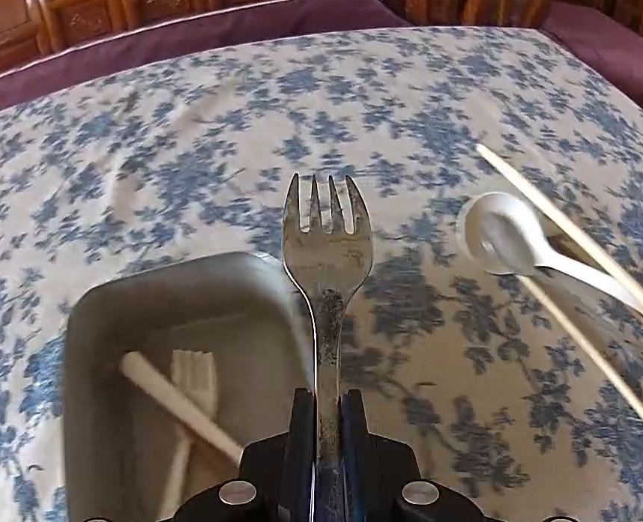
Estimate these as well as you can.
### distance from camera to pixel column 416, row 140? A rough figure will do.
approx. 16 in

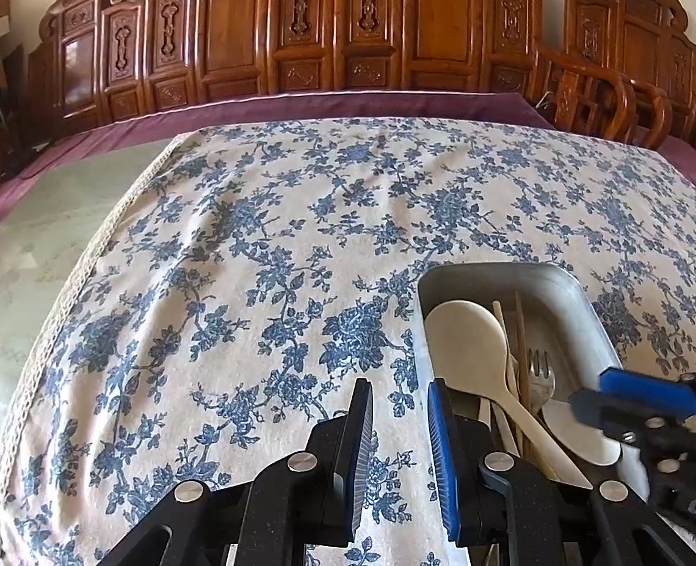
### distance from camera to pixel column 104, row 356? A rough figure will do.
approx. 11 in

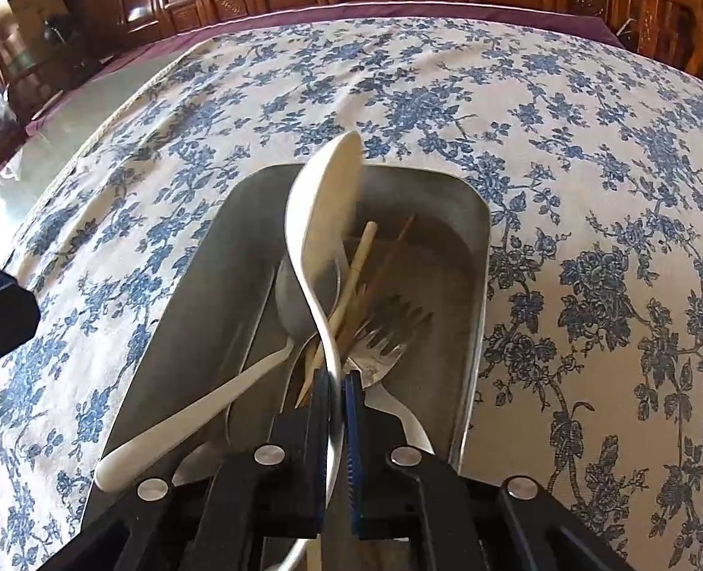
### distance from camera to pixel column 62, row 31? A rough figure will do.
approx. 38 in

